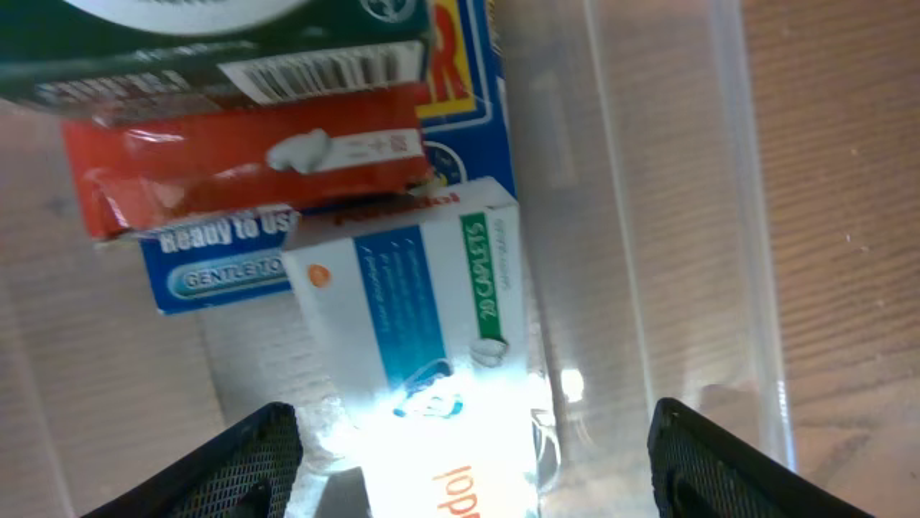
Length of the red packet (longest side) (cm)? Answer: 6.6
how far away is the container at pixel x=130, y=382 from the camera in this shot
[cm] Answer: 15.1
What's the actual width across the red packet (cm)? Answer: 1.9
